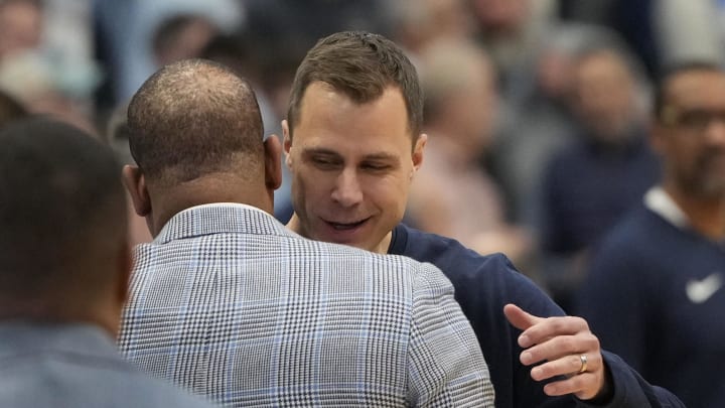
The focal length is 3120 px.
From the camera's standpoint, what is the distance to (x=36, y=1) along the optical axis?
16672 mm

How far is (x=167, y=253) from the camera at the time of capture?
6.27m

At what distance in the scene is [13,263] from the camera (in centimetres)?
437

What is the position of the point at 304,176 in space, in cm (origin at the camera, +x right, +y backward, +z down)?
(-14, -755, -7)

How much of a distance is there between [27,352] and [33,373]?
0.14 feet

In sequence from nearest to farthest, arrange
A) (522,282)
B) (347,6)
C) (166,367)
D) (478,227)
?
(166,367) → (522,282) → (478,227) → (347,6)

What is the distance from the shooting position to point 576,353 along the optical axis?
21.3 feet

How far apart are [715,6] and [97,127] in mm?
6225

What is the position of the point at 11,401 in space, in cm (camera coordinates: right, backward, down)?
(-46, -412, 26)

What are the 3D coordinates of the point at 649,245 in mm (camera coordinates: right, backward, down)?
(1089, -11828, 156)

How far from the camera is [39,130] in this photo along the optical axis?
455cm

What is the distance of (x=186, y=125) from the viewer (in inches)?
255

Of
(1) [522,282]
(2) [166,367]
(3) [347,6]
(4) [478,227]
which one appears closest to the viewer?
(2) [166,367]

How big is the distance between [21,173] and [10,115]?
5.05 m

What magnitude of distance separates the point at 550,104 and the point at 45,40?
3.01 m

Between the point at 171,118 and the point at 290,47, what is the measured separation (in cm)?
997

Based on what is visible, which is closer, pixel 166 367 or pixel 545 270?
pixel 166 367

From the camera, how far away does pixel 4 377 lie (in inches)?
165

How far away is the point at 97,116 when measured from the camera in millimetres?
15914

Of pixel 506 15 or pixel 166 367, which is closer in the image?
pixel 166 367

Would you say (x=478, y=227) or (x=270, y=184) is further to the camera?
(x=478, y=227)

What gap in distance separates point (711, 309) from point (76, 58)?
237 inches

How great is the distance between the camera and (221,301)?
6023mm
